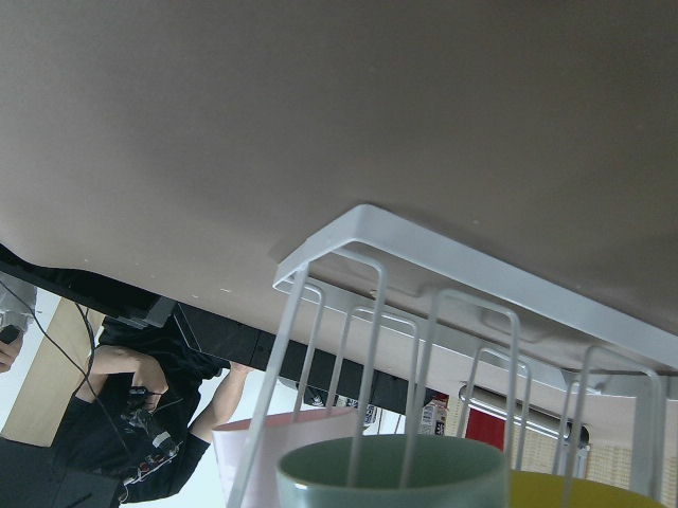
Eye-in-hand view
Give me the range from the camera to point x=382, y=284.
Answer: 19.8 cm
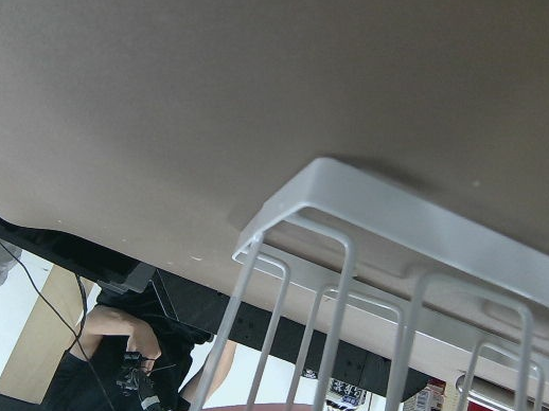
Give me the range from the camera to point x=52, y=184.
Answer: 30.5 cm
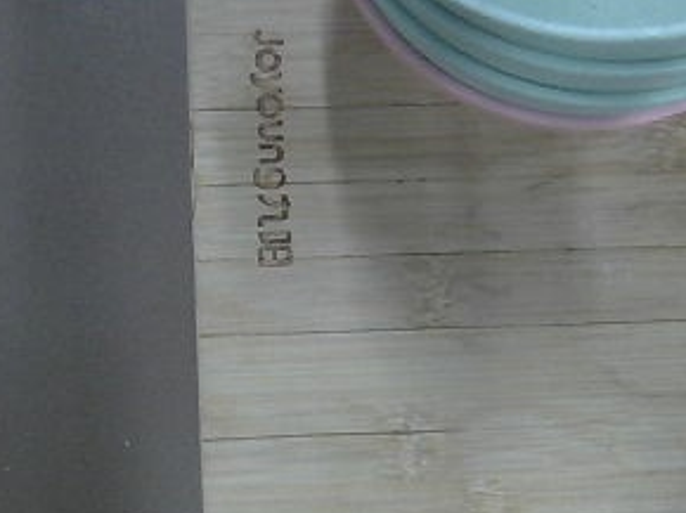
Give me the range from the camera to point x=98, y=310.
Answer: 33.0 cm
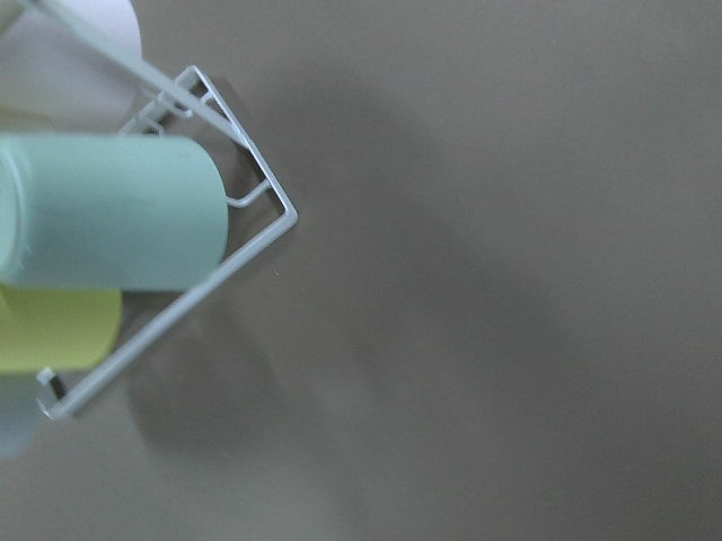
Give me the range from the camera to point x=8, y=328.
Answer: 22.8 cm
